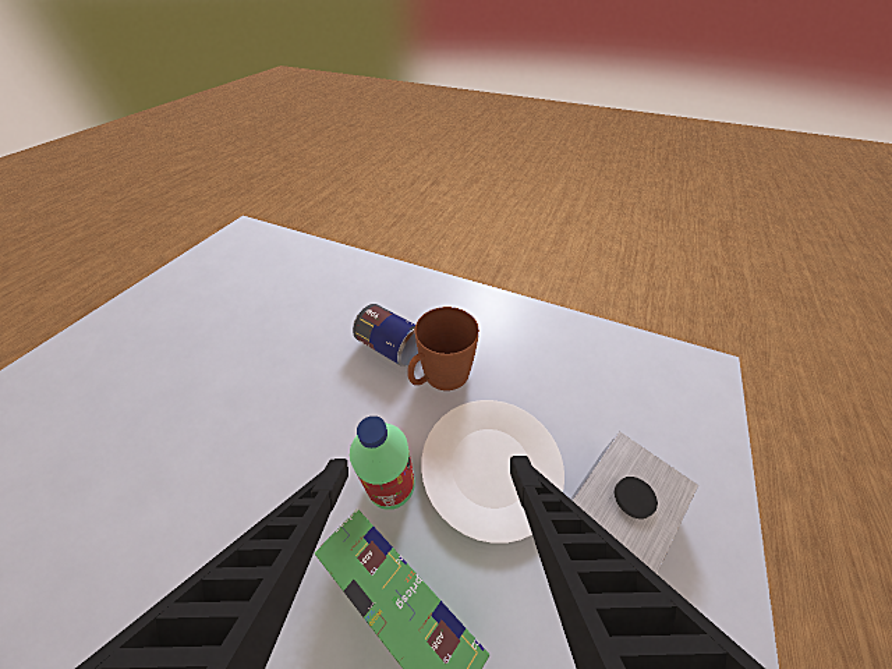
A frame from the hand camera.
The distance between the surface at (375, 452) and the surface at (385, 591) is 121 mm.
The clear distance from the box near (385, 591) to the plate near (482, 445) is 67 mm.
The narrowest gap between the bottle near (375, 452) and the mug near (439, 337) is 104 mm.
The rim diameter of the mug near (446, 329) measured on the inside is 93 mm.
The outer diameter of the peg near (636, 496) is 45 mm.
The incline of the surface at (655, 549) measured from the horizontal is 0°.
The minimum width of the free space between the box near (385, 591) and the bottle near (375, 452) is 29 mm.
